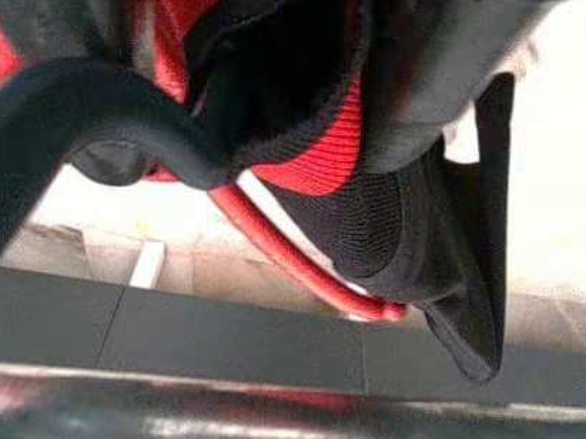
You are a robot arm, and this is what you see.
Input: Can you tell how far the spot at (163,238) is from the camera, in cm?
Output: 108.2 cm
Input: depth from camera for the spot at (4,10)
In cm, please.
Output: 5.8 cm
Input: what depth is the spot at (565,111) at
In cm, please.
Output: 88.4 cm
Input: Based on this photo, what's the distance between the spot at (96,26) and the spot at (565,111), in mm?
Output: 937 mm
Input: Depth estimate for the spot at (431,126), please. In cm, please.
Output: 7.8 cm
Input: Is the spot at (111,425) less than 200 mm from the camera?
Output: Yes
